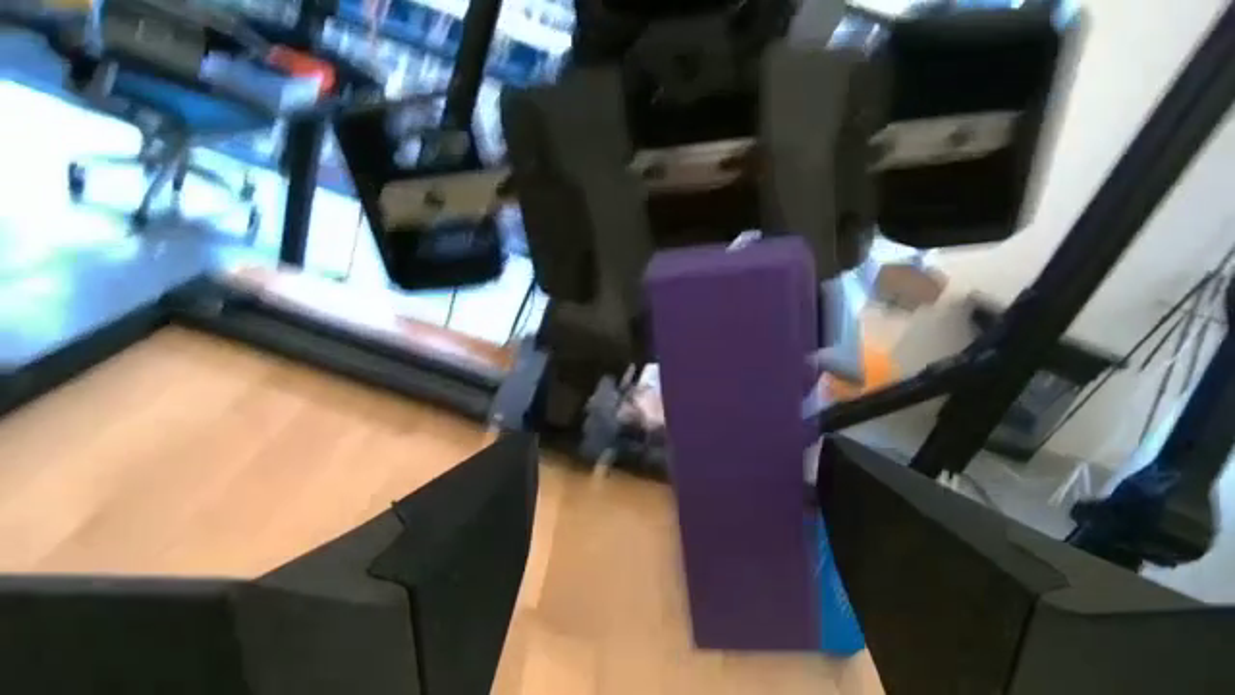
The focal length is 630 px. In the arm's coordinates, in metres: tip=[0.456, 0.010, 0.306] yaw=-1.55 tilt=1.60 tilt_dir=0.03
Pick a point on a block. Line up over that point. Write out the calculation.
Block: at (738, 444)
Where the gripper would land: (680, 462)
Gap right in the image ≈ 0.007 m
Gap up in the image ≈ -0.003 m
Image right, in the arm's axes = (cos(yaw), sin(yaw)) = (cos(-1.55), sin(-1.55)) = (0.021, -1.000)
Image up, in the arm's axes = (-sin(yaw), cos(yaw)) = (1.000, 0.021)
Move = gap right × image right + gap up × image up = 0.007 × (0.021, -1.000) + (-0.003) × (1.000, 0.021) = (-0.003, -0.007) m
Goal = tip + move = (0.456, 0.010) + (-0.003, -0.007) = (0.453, 0.003) m
Length of the move = √((-0.003)² + (-0.007)²) = 0.008 m
Lined up before the move (within 0.02 m)? 0.008 < 0.02, so yes
